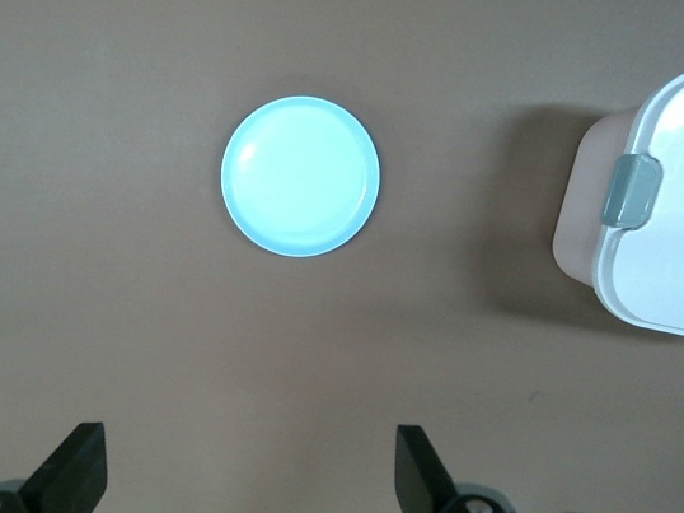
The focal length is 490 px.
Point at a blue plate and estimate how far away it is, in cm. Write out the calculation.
Position in the image: (300, 162)
Endpoints: (300, 97), (300, 256)
Apparent size = 256 - 97 = 159 px
Physical size ≈ 18.5 cm
Distance from the camera = focal length * physical size / apparent size = 490 * 18.5 / 159 = 57.0 cm
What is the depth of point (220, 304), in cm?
62.6
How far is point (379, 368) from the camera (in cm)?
63.5
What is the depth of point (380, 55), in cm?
57.0
